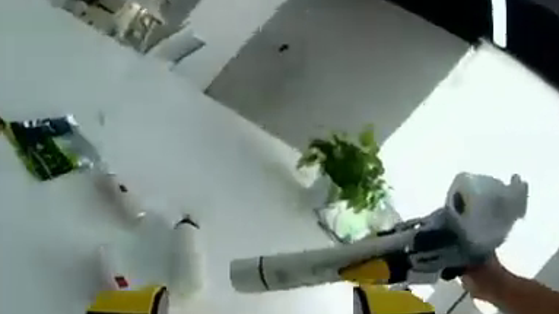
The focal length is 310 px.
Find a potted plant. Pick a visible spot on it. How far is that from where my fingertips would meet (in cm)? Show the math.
Where the fingertips would meet: pixel (259, 269), depth ≈ 12.4 cm
Potted plant: pixel (349, 161), depth ≈ 114.8 cm
Forward = object depth - fingertip depth = 114.8 - 12.4 = 102.4 cm
Right of the fingertips ≈ 32.1 cm
Down from the fingertips ≈ -0.9 cm
Distance = √(forward² + right² + down²) = √(102.4² + 32.1² + (-0.9)²) = 107.3 cm
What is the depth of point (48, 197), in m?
0.330
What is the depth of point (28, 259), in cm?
24.5
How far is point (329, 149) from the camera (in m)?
1.197
